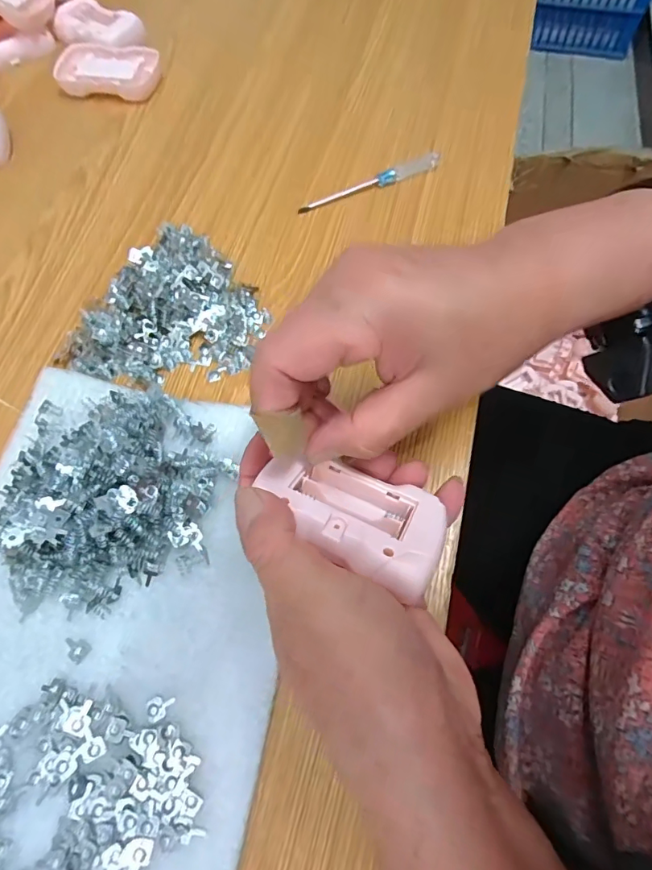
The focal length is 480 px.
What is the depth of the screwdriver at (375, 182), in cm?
37.8
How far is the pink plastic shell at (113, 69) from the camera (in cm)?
43.1
